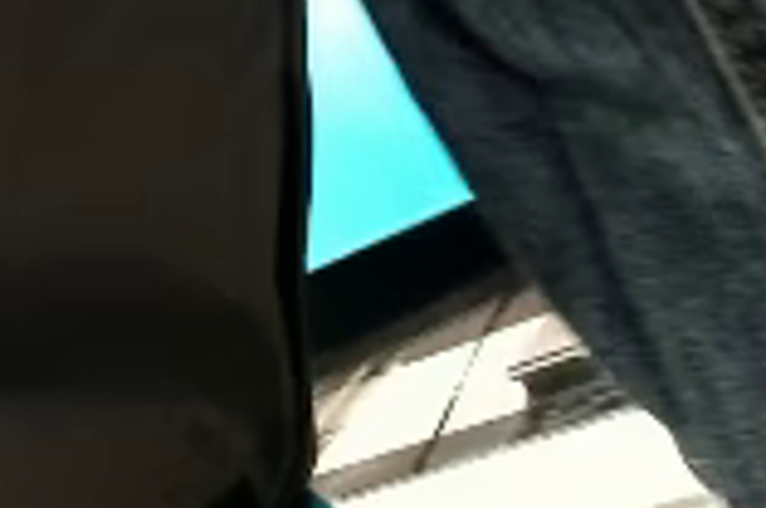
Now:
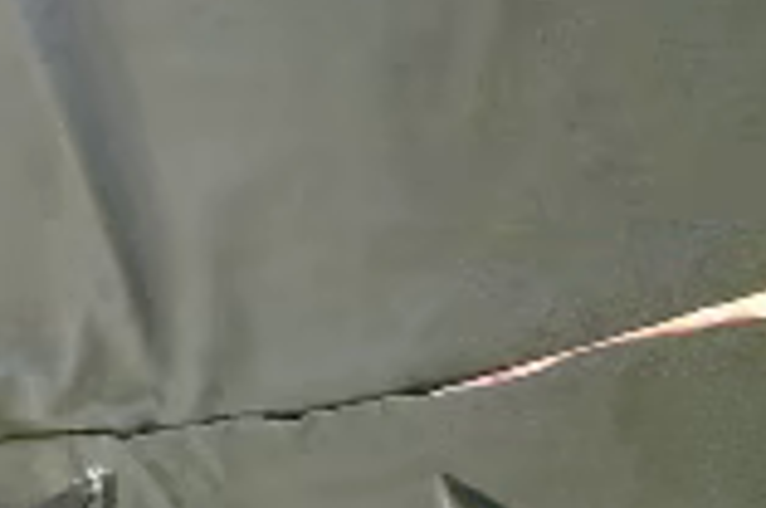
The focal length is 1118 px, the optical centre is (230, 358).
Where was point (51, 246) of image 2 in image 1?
out of view
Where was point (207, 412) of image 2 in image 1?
out of view
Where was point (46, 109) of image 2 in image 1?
out of view
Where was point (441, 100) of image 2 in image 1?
out of view
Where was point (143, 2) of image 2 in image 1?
out of view
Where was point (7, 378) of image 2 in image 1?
out of view
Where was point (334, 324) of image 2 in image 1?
out of view
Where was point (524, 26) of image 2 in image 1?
out of view
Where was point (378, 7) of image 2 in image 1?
out of view
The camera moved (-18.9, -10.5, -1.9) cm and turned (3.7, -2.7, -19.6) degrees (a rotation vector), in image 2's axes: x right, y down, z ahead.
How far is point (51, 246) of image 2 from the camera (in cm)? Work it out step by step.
Match in image 1: out of view, so can't triangulate
Estimated depth ≈ 44.6 cm
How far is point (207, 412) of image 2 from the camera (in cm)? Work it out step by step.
Match in image 1: out of view, so can't triangulate
Estimated depth ≈ 42.0 cm
